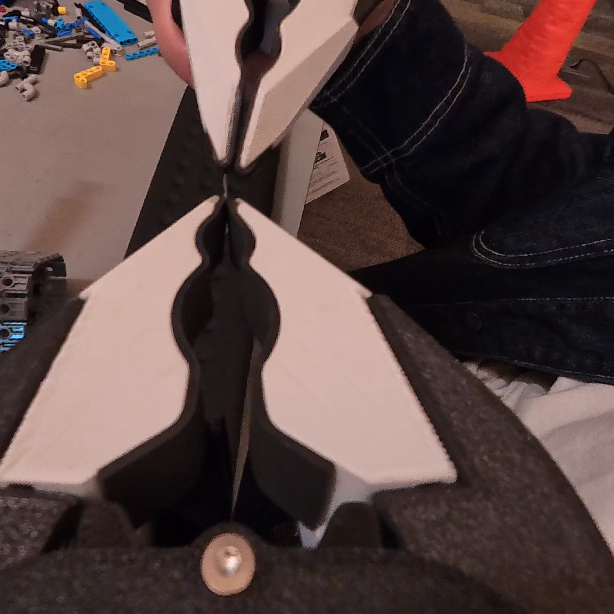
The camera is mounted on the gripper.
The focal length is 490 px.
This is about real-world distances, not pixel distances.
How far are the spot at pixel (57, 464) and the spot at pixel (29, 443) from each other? About 0.2 inches
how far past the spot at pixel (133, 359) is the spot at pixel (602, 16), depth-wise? About 95.1 inches
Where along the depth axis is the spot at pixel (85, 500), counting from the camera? About 2.4 inches
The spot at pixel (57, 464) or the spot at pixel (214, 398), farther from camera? The spot at pixel (214, 398)
